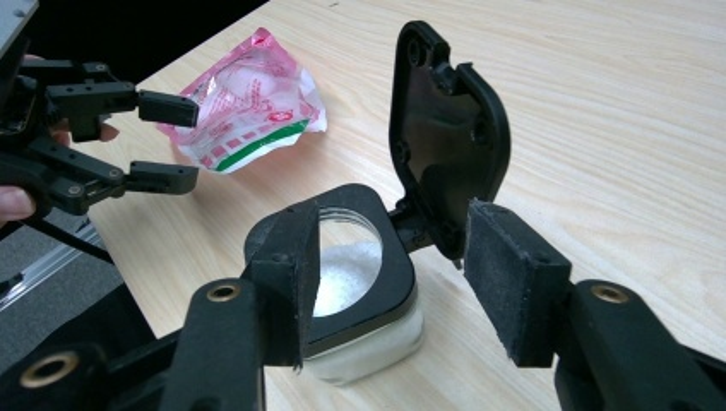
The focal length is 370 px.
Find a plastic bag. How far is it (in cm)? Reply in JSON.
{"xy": [255, 96], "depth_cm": 34.0}
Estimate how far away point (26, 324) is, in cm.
103.3
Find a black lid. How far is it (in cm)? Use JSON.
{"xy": [449, 124], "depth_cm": 12.6}
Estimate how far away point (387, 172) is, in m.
0.305
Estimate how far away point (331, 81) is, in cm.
39.4
